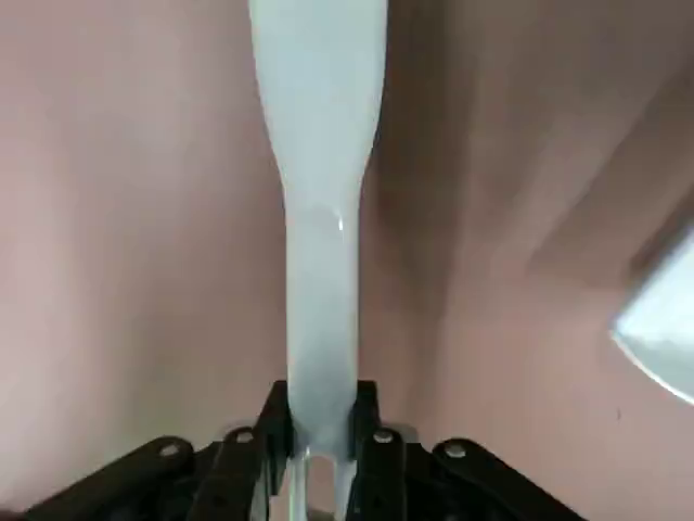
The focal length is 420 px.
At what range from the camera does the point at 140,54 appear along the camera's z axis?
247 mm

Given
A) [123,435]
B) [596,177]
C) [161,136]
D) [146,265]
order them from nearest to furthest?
[596,177] < [161,136] < [146,265] < [123,435]

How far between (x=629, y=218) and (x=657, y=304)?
6.6 cm

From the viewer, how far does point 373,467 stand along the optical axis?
95 mm

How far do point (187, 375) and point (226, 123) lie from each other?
0.215m

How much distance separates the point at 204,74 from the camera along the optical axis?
247mm

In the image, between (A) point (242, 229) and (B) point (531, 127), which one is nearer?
(B) point (531, 127)

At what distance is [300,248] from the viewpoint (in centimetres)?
13.3

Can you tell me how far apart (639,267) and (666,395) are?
113 millimetres

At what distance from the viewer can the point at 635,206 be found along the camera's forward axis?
0.241 meters

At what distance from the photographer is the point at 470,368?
0.316m

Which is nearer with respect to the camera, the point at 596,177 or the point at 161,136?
the point at 596,177

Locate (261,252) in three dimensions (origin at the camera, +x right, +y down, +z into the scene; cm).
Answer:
(-6.1, -1.0, 29.5)

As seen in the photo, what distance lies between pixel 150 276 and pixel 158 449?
242 mm

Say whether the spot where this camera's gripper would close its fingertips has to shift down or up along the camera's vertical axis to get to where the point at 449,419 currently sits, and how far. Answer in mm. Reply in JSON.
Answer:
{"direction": "down", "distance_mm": 74}

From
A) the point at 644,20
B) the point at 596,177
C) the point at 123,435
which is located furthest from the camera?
the point at 123,435

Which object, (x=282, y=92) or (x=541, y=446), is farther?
(x=541, y=446)

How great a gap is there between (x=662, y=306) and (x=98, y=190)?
0.384m

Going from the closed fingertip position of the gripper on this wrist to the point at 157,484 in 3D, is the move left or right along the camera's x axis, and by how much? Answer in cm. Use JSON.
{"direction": "left", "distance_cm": 3.6}

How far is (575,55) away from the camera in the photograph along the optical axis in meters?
0.211

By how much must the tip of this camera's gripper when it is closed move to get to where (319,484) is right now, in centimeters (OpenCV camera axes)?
(-0.9, 7.4, 8.3)

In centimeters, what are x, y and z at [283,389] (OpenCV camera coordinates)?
(-2.2, 4.1, 14.1)

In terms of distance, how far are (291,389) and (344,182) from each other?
70mm

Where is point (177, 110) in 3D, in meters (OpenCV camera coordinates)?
(-0.106, -0.097, 0.259)

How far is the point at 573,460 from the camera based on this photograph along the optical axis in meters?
0.344

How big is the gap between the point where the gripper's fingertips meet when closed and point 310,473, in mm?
122

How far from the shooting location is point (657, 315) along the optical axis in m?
0.270
